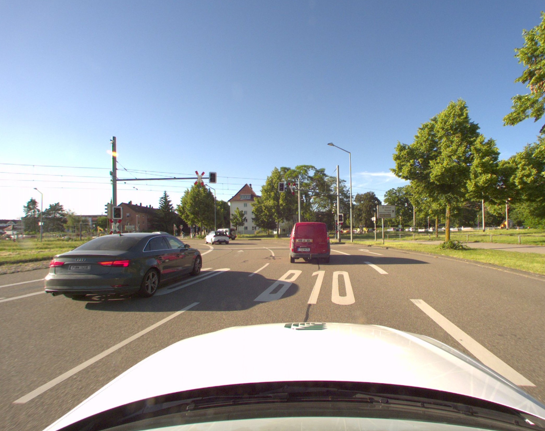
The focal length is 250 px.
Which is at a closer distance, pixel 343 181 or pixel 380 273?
pixel 380 273

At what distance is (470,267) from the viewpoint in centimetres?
853

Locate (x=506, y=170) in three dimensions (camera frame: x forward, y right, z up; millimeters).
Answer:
(12666, 12839, 2461)

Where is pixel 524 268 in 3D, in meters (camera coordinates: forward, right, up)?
(7.39, 8.30, -1.71)

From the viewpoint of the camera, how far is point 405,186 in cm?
1806

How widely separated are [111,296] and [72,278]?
0.66 metres

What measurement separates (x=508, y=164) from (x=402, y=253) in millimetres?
7284

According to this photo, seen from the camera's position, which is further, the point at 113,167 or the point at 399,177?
the point at 113,167

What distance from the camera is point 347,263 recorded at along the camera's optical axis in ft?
34.2

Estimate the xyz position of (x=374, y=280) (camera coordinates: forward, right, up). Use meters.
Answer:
(6.92, 2.92, -1.82)

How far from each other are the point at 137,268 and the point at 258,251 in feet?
39.4

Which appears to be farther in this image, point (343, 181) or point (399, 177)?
point (343, 181)

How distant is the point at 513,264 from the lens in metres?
8.09

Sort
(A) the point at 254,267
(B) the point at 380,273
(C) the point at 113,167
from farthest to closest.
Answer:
1. (C) the point at 113,167
2. (A) the point at 254,267
3. (B) the point at 380,273

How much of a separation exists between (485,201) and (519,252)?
3.36 meters

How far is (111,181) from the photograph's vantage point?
21571 millimetres

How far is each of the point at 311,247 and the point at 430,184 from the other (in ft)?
36.0

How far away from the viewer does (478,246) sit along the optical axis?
53.2 feet

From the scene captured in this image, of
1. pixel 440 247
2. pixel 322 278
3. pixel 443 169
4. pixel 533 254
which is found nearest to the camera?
pixel 322 278

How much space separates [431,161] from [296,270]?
11370 millimetres

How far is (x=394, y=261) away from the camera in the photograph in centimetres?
1064

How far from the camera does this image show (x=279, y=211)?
41.0 metres

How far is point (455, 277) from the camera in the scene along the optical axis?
686 centimetres
